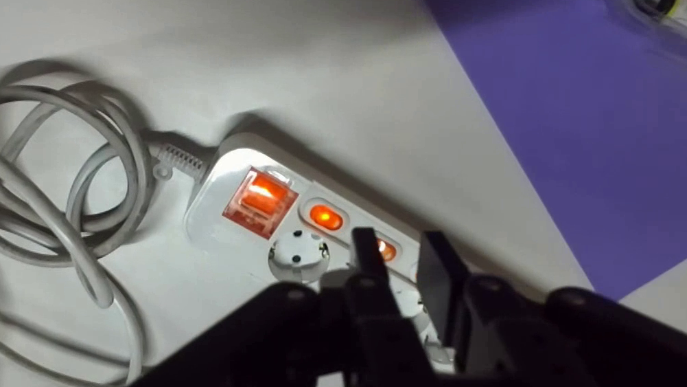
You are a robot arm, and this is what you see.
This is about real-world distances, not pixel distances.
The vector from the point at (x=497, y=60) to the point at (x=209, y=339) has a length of 28.4 cm.
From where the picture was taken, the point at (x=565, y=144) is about 35.8 cm away.
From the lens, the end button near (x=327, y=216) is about 30.3 cm away.
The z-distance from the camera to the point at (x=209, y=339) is 10.0 cm.
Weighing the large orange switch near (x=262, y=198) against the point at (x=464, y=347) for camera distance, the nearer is the point at (x=464, y=347).
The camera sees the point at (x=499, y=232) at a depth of 37.4 cm.
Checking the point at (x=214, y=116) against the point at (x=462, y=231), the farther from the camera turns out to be the point at (x=462, y=231).
